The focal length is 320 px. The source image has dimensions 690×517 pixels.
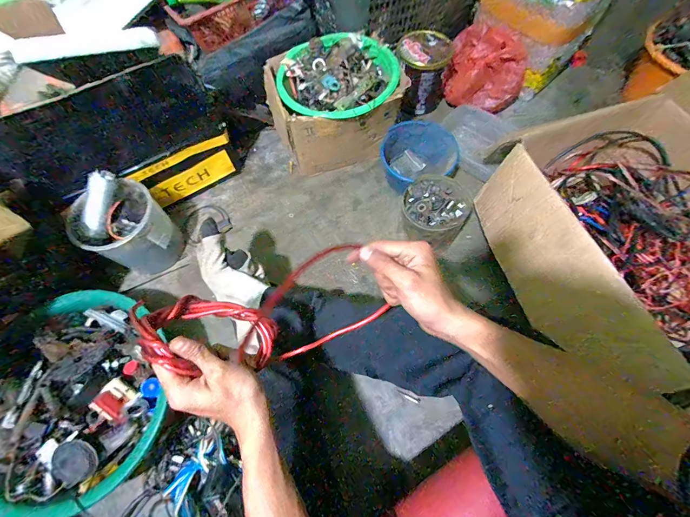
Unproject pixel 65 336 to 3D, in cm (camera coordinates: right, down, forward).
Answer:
(-49.7, 13.8, 56.9)

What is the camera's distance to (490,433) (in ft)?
1.414

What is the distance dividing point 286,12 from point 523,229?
748 mm

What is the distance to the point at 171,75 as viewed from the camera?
726 mm

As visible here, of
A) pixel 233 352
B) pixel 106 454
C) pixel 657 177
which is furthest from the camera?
pixel 657 177

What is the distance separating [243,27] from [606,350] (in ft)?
3.321

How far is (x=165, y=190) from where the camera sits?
0.798 metres

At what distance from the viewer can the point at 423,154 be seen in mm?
847

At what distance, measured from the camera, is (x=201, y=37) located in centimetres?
73.4

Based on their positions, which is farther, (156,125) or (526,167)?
(156,125)

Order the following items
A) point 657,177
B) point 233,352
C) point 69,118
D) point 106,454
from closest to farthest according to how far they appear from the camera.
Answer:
1. point 233,352
2. point 106,454
3. point 69,118
4. point 657,177

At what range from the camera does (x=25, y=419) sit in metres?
0.538

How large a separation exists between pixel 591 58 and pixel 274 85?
106.6cm

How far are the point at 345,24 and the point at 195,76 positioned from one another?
15.65 inches

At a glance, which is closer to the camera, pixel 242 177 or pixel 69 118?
pixel 69 118

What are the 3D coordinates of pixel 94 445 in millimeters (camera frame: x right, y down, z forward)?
(-413, 309, 529)

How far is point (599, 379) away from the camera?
551mm

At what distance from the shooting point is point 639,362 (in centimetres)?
51.5

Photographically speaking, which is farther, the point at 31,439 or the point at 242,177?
the point at 242,177

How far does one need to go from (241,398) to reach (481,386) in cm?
32.1

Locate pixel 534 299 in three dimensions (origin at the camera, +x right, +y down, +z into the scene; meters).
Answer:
(0.367, 0.079, 0.619)

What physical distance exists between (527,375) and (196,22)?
0.917 metres

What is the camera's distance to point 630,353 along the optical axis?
0.523 metres
